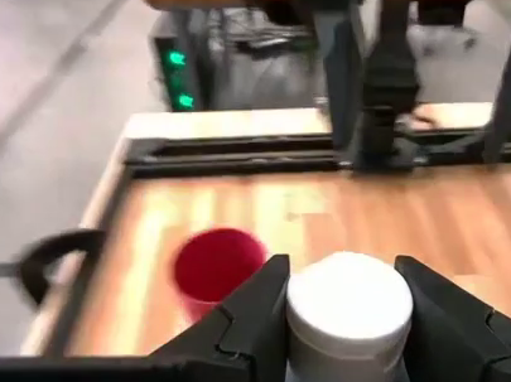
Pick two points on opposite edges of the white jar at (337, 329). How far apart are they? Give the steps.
Actual size ≈ 2.4 cm
Edge pixels: (290, 329), (408, 329)
Apparent size = 408 − 290 = 118 px
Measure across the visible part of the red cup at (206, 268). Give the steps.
Actual size ≈ 7.2 cm
Edge pixels: (179, 291), (249, 233)
Apparent size = √((249 − 179)² + (291 − 233)²) = 91 px
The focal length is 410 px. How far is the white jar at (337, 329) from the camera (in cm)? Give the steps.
Depth = focal length × actual size ÷ apparent size = 410 × 2.4 ÷ 118 = 8.3 cm
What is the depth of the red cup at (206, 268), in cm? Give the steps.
Depth = focal length × actual size ÷ apparent size = 410 × 7.2 ÷ 91 = 32.4 cm
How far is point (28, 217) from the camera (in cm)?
175.6
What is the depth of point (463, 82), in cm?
259.6
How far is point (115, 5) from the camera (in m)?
3.844
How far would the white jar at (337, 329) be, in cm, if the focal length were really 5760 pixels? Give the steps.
Depth = focal length × actual size ÷ apparent size = 5760 × 2.4 ÷ 118 = 117.2 cm
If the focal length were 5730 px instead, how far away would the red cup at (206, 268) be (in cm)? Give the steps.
Depth = focal length × actual size ÷ apparent size = 5730 × 7.2 ÷ 91 = 453.4 cm
